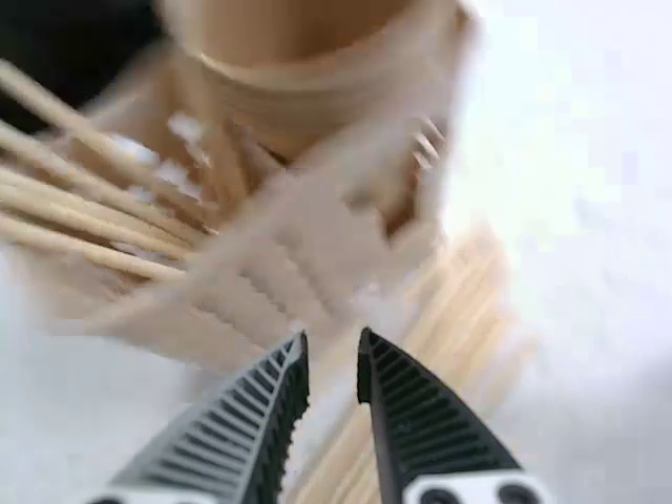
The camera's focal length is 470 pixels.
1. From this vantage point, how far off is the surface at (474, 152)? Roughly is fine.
30 centimetres
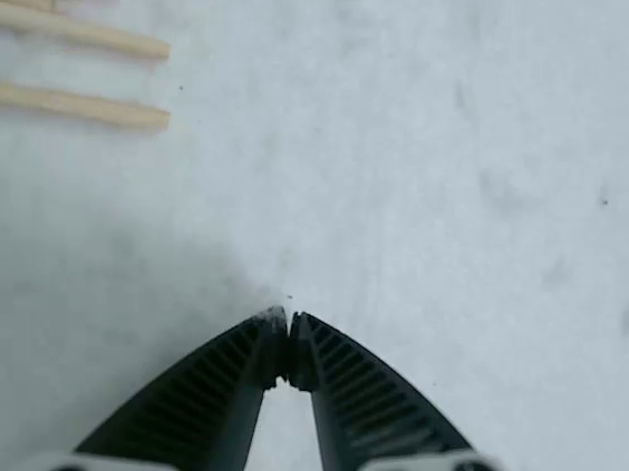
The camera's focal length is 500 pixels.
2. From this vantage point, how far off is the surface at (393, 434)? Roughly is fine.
9 centimetres
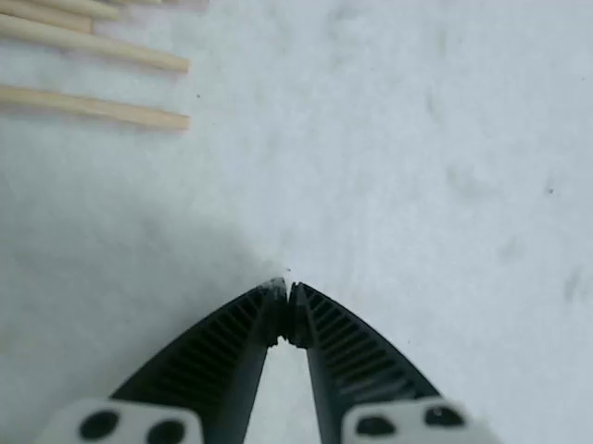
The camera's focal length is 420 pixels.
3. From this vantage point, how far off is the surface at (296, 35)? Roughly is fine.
15 centimetres
